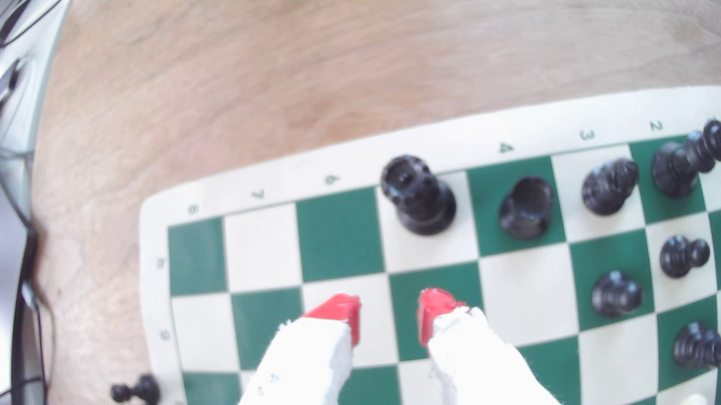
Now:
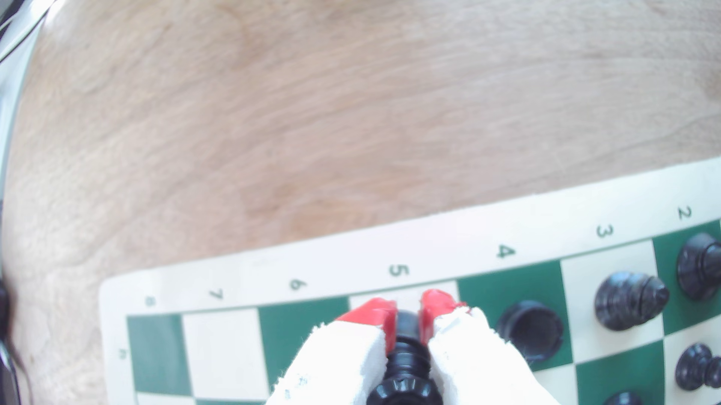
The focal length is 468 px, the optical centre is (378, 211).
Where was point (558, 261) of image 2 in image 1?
[548, 157]
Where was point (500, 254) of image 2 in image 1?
[501, 150]
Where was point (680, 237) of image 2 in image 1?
[653, 145]
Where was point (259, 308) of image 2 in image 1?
[297, 203]
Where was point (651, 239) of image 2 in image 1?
[628, 143]
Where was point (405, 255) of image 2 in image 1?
[423, 151]
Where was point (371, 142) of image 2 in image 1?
[395, 67]
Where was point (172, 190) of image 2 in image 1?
[219, 113]
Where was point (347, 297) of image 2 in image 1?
[374, 187]
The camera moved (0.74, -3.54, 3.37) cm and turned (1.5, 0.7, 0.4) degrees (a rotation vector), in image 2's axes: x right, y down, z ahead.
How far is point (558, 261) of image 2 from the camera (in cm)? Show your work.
In image 1: (548, 157)
Lens distortion: too large to triangulate
Depth by eye ≈ 14.8 cm
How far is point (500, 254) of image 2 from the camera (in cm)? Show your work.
In image 1: (501, 150)
Lens distortion: small
Without the rotation = (501, 150) rotated by (-1.5, -0.7, -0.4) degrees = (494, 162)
Shift in y = 162 - 254 = -92 px
Pixels from centre = 162 - 211 = -49 px
Depth = (focal length * move down - pixels from centre * move ahead) / shift = (468 * (-3.54) - (-49) * 3.37) / (-92) = (-1656.72 - (-165.13)) / (-92) = -1491.59 / (-92) = 16.2 cm
